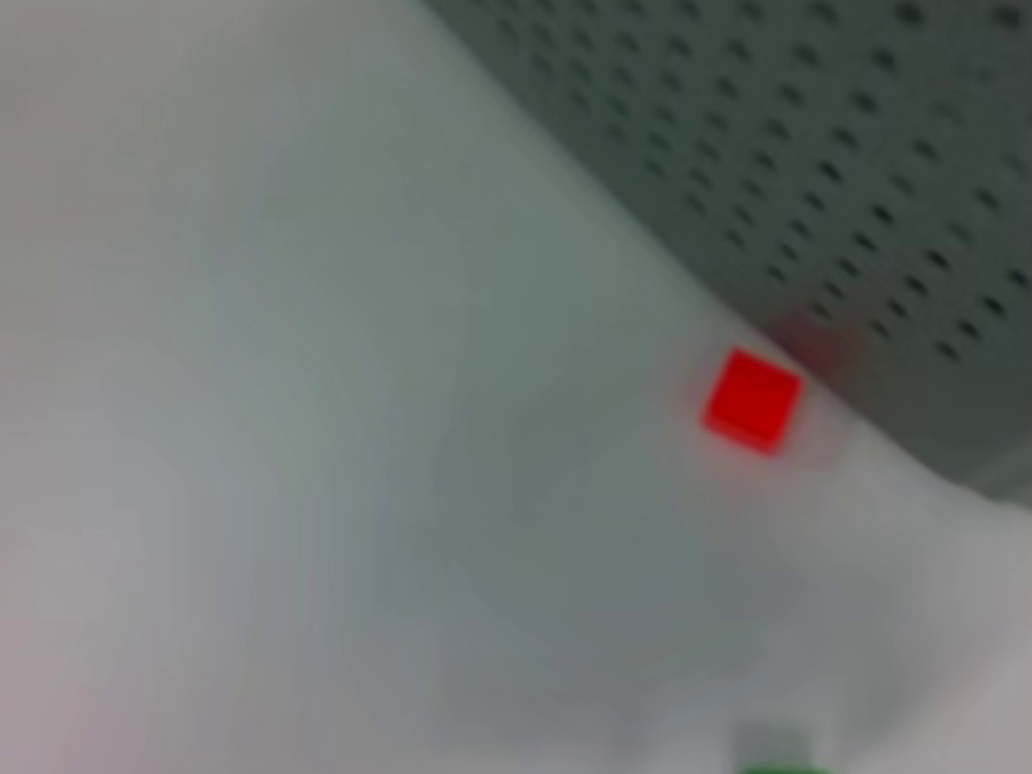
Q: how far away is the red block from the camera in this shot
A rough figure will do.
A: 26 centimeters or so.
